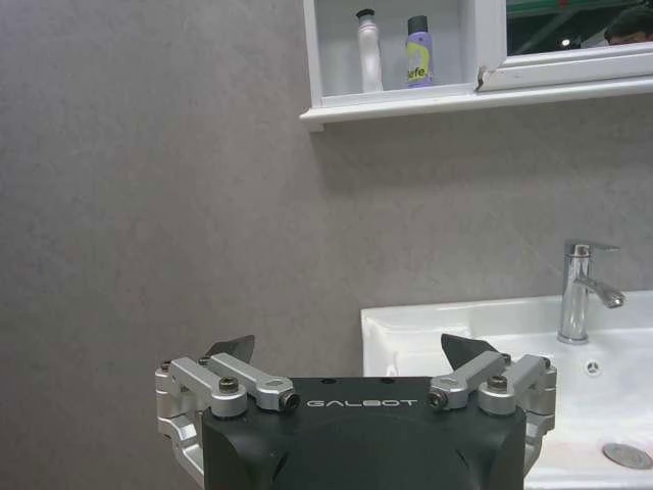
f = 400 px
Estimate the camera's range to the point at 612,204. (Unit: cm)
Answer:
78.0 centimeters from the camera.
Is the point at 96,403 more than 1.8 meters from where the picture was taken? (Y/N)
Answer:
N
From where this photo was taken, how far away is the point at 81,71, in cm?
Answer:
The depth is 81.7 centimeters.
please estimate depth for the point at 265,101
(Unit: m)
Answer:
Roughly 0.798 meters.
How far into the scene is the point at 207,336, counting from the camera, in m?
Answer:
0.879 meters.
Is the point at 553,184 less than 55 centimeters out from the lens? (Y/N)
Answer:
N
